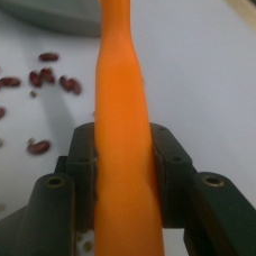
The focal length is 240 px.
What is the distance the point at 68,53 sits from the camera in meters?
0.22

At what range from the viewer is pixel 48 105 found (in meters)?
0.18

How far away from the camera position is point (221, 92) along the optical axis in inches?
9.91

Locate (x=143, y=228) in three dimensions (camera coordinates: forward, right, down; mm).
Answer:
(72, 4, 29)

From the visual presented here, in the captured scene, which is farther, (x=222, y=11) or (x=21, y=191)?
(x=222, y=11)

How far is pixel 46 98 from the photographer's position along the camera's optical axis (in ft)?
0.62

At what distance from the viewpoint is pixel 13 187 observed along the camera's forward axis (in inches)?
5.66

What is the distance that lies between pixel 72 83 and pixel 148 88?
7.0cm

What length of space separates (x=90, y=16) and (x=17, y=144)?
164mm

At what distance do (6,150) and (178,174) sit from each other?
124 millimetres

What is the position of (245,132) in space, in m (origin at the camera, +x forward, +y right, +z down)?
(0.229, 0.102, 0.004)

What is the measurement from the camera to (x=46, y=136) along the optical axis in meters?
0.17

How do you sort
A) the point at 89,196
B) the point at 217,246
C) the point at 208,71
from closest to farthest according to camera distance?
the point at 217,246
the point at 89,196
the point at 208,71

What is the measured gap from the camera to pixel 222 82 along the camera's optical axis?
26.2 centimetres

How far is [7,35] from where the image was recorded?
0.21m

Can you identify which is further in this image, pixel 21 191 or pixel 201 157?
pixel 201 157

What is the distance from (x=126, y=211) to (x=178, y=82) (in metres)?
0.19
